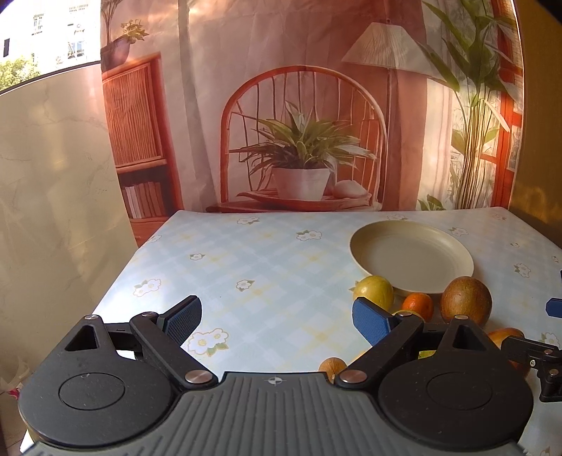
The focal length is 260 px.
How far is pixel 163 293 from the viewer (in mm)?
341

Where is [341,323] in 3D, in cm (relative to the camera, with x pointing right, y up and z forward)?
(7.4, -9.8, 28.0)

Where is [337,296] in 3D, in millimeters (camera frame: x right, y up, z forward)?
(77, -75, 319)

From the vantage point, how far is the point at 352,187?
63.7 cm

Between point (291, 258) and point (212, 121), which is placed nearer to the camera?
point (291, 258)

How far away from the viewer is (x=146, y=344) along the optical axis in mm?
74

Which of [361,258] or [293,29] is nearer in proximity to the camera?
[361,258]

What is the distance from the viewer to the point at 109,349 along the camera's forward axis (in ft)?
0.21

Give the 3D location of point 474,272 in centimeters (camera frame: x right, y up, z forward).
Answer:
(31.3, -5.5, 32.5)

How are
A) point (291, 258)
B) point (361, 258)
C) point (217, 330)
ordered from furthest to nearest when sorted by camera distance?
1. point (291, 258)
2. point (361, 258)
3. point (217, 330)

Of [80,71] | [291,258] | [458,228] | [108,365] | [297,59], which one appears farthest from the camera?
[80,71]

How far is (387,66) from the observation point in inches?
18.96

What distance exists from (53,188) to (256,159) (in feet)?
2.25

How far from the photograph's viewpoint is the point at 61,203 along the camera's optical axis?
0.66m

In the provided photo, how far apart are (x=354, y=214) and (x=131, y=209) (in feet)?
2.03

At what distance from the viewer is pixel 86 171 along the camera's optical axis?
71.0 centimetres

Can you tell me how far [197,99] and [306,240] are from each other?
0.42 meters

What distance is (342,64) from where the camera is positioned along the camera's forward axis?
49.1 centimetres

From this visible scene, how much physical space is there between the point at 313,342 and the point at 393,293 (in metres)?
0.10

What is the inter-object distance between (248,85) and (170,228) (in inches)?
14.41

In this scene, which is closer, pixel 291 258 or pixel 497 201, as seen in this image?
pixel 291 258

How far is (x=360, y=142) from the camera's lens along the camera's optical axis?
582mm

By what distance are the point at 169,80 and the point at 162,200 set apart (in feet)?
1.07
